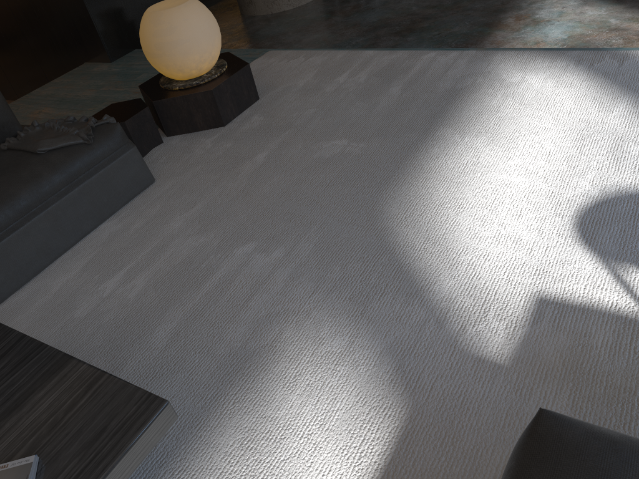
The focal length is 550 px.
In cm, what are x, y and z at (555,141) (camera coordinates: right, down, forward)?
(102, -42, 238)

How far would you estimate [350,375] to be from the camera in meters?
1.63

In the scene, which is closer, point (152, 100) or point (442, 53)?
point (152, 100)

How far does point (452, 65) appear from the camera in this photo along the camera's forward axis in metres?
3.25

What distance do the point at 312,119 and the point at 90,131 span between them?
44.9 inches

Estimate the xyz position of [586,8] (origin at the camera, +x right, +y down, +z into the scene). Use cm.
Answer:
(229, -198, 475)

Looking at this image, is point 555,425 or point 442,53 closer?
point 555,425

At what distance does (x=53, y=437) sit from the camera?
1277mm

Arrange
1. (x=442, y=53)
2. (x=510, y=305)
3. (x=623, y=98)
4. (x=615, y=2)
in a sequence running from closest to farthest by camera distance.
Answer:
1. (x=510, y=305)
2. (x=623, y=98)
3. (x=442, y=53)
4. (x=615, y=2)

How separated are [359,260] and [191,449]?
867 millimetres

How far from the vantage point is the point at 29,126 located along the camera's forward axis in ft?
9.47

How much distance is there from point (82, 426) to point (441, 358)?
0.97 meters

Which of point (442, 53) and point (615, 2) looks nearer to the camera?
point (442, 53)

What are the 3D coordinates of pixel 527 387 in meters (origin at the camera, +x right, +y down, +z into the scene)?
(0.56, 0.40, 1.48)

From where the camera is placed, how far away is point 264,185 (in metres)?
2.60

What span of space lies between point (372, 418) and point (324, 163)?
1.43 m

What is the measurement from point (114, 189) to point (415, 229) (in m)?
1.47

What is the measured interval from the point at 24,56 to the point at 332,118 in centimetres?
400

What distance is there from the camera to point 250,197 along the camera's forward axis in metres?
2.54

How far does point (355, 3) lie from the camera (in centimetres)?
632

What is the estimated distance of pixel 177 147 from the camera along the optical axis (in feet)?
10.3

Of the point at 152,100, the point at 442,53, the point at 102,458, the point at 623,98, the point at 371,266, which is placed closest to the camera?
the point at 102,458

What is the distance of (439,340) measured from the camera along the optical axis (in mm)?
1664
